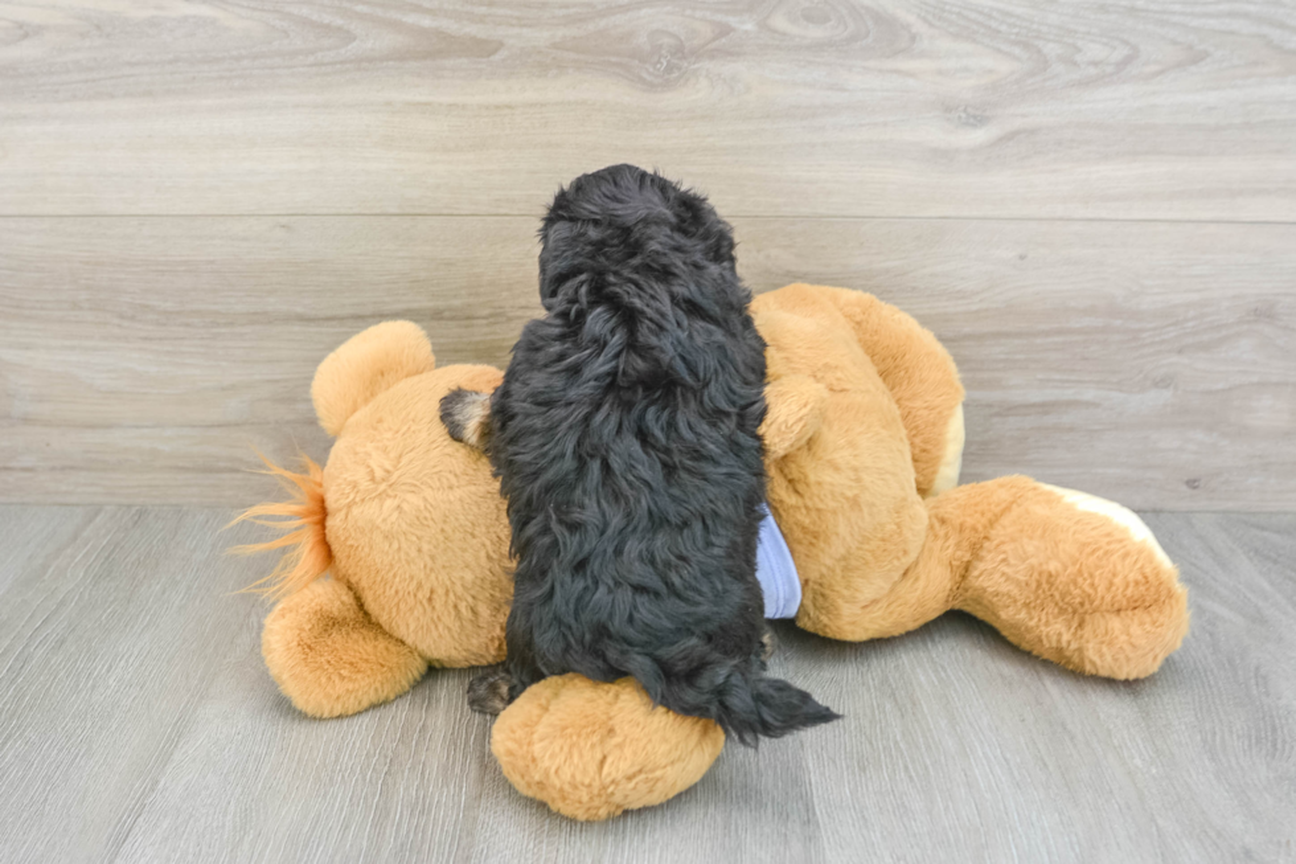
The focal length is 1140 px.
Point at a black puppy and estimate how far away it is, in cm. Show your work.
Pixel: (635, 459)
Opposite edges: (615, 166), (655, 701)
Span in the image = sqrt((655 - 615)^2 + (701 - 166)^2) = 536 px
Real span: about 24.1 cm
Distance = focal length * real span / span in the image = 1140 * 24.1 / 536 = 51.3 cm
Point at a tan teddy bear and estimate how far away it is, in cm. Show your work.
Pixel: (819, 496)
Opposite edges: (257, 549), (1136, 523)
Span in the image = sqrt((1136 - 257)^2 + (549 - 523)^2) = 879 px
Real span: about 45.3 cm
Distance = focal length * real span / span in the image = 1140 * 45.3 / 879 = 58.8 cm
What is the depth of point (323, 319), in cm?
71.9
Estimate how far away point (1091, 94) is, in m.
0.662
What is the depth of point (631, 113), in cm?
66.4
